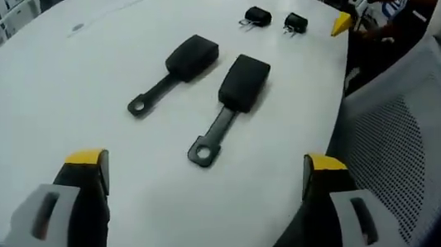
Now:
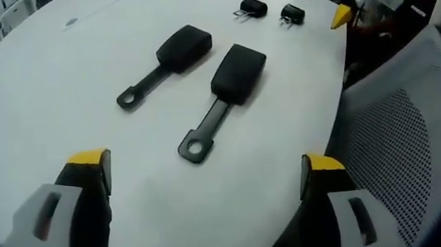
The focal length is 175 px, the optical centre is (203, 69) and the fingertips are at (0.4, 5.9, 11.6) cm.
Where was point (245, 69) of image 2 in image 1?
[251, 78]
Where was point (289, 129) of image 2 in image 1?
[291, 135]
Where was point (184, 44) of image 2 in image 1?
[192, 54]
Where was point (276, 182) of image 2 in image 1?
[279, 185]
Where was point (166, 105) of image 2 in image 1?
[175, 112]
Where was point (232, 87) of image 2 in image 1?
[238, 95]
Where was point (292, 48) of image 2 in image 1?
[295, 56]
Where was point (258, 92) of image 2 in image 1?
[263, 100]
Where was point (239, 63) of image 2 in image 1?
[245, 73]
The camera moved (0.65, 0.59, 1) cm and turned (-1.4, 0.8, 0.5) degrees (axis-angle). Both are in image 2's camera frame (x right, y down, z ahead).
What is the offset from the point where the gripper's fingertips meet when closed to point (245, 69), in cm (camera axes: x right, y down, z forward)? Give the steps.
In image 1: (251, 78)
Lens distortion: small
Without the rotation = (251, 78) rotated by (1.4, -0.8, -0.5) degrees = (248, 73)
Disparity in y = 73 - 69 = 4 px, too small to triangulate
Depth ~ 20.3 cm
Right of the camera = (x - centre x) * depth / focal length = (245 - 203) * 20.3 / 175 = 4.9 cm
Down from the camera = (y - centre y) * depth / focal length = (69 - 69) * 20.3 / 175 = 0.0 cm
From the fingertips = (right, down, depth) - fingertips = (4.9, 0.0, 20.3) - (0.4, 5.9, 11.6) = (4.5, -5.9, 8.7) cm
Would the fingertips close on that exact spot? no
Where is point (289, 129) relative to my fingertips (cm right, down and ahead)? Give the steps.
In image 1: (291, 135)
Lens distortion: too large to triangulate
Depth ~ 17.6 cm
Right of the camera ~ 9.8 cm
Down from the camera ~ 6.8 cm
From the fingertips = (right, down, depth) - fingertips = (9.8, 6.8, 17.6) - (0.4, 5.9, 11.6) = (9.4, 0.9, 6.0) cm
Would the fingertips close on that exact spot? no
